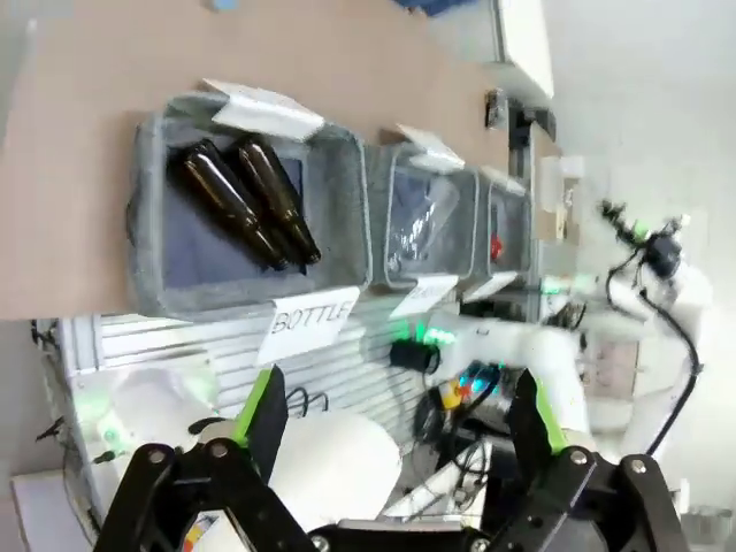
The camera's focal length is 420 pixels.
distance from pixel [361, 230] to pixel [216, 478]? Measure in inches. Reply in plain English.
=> Around 18.4 inches, point to point.
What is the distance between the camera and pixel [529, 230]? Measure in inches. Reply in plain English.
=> Estimated at 40.9 inches.
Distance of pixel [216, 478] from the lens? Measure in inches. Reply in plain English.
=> Roughly 3.6 inches.
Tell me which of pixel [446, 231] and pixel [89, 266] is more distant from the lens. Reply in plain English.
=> Pixel [446, 231] is deeper.
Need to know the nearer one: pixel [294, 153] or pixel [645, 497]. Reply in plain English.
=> Pixel [645, 497] is closer to the camera.
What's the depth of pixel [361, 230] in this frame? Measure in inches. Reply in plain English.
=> Somewhere near 21.3 inches.
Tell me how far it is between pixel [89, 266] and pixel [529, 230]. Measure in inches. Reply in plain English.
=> I get 39.3 inches.
